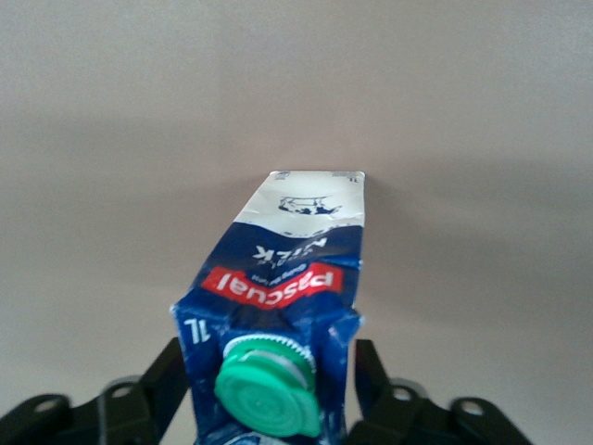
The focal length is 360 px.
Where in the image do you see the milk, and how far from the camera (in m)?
[288,279], 0.139 m

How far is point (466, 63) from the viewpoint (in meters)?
0.24

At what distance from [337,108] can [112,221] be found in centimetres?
22.2

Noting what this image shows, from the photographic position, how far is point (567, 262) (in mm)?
281

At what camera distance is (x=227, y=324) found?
0.377ft

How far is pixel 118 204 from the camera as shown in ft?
1.04

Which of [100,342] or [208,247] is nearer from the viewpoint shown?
[208,247]

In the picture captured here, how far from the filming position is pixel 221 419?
125 millimetres

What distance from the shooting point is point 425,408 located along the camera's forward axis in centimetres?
11.1

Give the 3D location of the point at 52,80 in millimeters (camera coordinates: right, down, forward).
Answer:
(-196, -114, 282)

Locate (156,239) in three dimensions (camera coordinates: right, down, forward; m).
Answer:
(-0.129, 0.014, 0.324)

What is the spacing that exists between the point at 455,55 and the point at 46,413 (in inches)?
10.96

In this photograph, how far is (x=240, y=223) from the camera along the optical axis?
18.8 centimetres

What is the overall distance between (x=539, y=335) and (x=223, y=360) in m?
0.31

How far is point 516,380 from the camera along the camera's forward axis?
0.33 m

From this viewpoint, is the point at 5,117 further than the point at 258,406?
Yes

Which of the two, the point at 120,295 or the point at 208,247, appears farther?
the point at 120,295

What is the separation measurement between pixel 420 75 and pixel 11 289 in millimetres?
438
